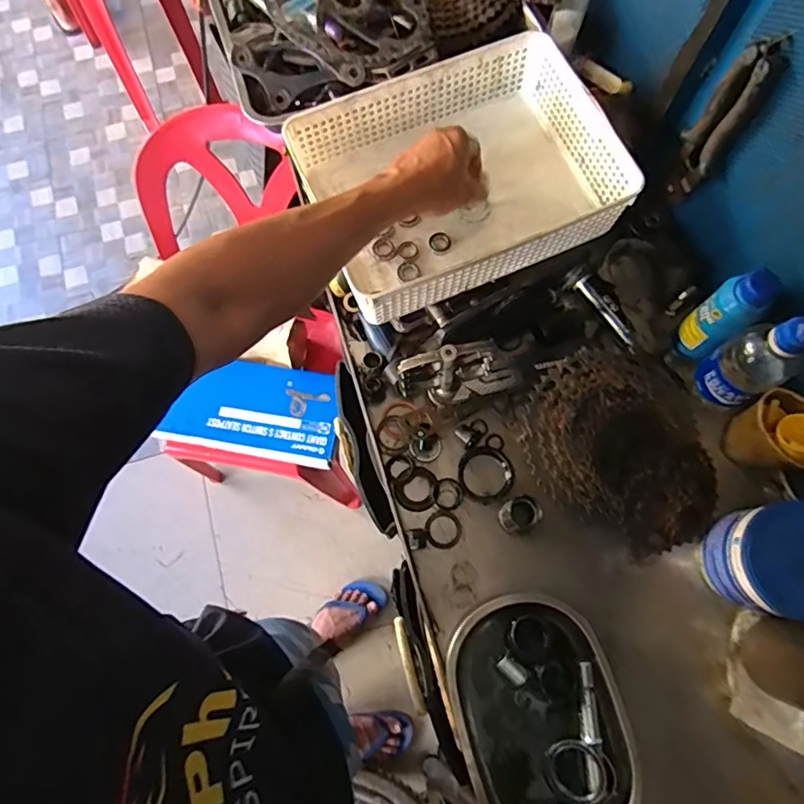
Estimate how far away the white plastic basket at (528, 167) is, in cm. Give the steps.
Edges: (344, 277), (636, 162)
True size parallel to the image plane ~ 36.1 cm
Apparent size = sqrt((636 - 344)**2 + (277 - 162)**2) = 314 px
Focal length ~ 530 px
Distance from the camera = focal length * true size / apparent size = 530 * 36.1 / 314 = 60.9 cm
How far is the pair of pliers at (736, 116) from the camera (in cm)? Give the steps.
Edges: (790, 34), (679, 185)
True size parallel to the image plane ~ 18.5 cm
Apparent size = sqrt((790 - 679)**2 + (185 - 34)**2) = 187 px
Distance from the camera = focal length * true size / apparent size = 530 * 18.5 / 187 = 52.4 cm
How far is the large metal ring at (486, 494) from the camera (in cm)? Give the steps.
Edges: (485, 444), (485, 505)
True size parallel to the image plane ~ 6.6 cm
Apparent size = 505 - 444 = 61 px
Distance from the camera = focal length * true size / apparent size = 530 * 6.6 / 61 = 57.3 cm
